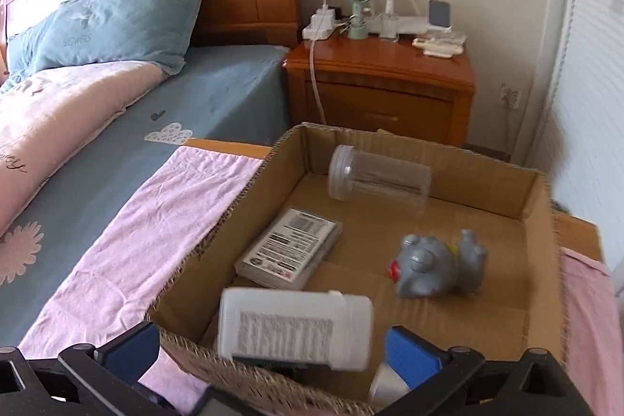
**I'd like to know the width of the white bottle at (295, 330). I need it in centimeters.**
Around 4 cm across.

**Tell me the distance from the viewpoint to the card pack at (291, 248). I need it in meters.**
0.29 m.

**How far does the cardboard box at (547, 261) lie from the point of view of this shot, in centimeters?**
Close to 21 cm.

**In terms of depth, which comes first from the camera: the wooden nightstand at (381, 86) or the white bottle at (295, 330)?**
It looks like the white bottle is nearer.

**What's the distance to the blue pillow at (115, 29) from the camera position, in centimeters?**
About 81 cm from the camera.

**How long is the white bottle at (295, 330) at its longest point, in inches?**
I'd say 3 in.

